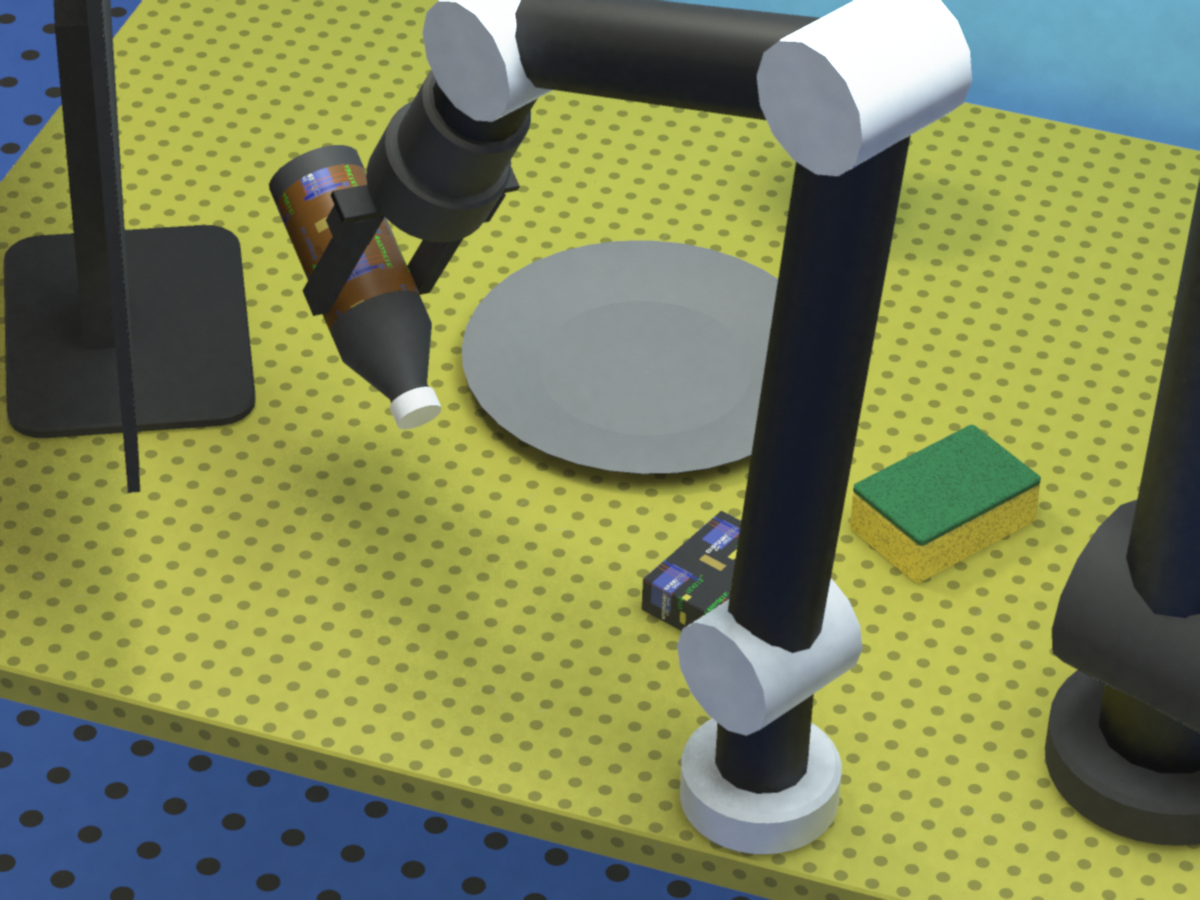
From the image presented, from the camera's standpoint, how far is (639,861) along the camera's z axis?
2.233 m

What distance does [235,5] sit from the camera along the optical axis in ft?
9.472

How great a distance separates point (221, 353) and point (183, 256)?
0.378 ft

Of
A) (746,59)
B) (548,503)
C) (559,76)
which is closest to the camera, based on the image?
(746,59)

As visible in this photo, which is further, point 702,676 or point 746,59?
point 702,676

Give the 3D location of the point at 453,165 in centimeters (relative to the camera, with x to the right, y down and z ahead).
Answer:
(-8.6, -16.7, 214.3)

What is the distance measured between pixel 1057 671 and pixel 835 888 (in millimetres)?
240

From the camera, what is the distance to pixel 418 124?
2142 millimetres

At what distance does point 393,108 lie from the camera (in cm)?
278.5

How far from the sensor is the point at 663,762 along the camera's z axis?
7.424ft

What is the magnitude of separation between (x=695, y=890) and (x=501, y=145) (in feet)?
3.725

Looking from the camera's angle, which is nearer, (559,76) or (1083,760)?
(559,76)

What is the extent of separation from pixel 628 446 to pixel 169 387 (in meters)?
0.321

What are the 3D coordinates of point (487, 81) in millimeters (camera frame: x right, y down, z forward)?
(-64, -208, 2059)

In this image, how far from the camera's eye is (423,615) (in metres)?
2.359

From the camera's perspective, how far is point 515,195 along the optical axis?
2.705m

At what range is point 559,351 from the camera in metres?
2.560
